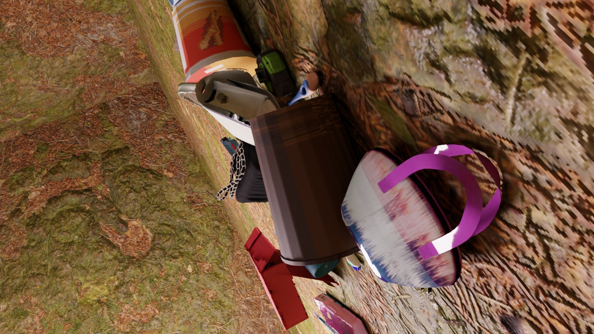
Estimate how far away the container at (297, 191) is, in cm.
49.9
